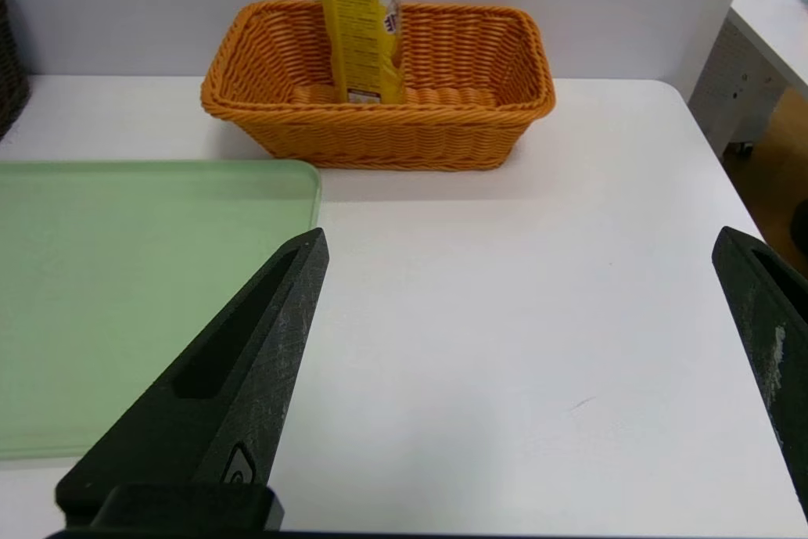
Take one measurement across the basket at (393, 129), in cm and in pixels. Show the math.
Real size ≈ 29.2 cm
Opposite edges: (204, 80), (554, 90)
Size in the image = sqrt((554 - 204)^2 + (90 - 80)^2) = 350 px
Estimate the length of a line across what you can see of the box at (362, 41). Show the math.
Real size ≈ 5.7 cm
Opposite edges: (330, 42), (397, 41)
Size in the image = sqrt((397 - 330)^2 + (42 - 41)^2) = 67 px
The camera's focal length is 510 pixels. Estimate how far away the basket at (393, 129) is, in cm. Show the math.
Distance from the camera = focal length * real size / size in the image = 510 * 29.2 / 350 = 42.5 cm
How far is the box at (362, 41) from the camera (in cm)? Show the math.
Distance from the camera = focal length * real size / size in the image = 510 * 5.7 / 67 = 43.4 cm
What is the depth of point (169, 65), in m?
0.561
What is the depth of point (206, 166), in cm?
46.4
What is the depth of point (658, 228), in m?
0.460
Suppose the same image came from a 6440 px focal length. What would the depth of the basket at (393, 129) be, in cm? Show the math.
Distance from the camera = focal length * real size / size in the image = 6440 * 29.2 / 350 = 537.3 cm
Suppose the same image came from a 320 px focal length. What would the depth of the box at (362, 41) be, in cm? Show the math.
Distance from the camera = focal length * real size / size in the image = 320 * 5.7 / 67 = 27.2 cm
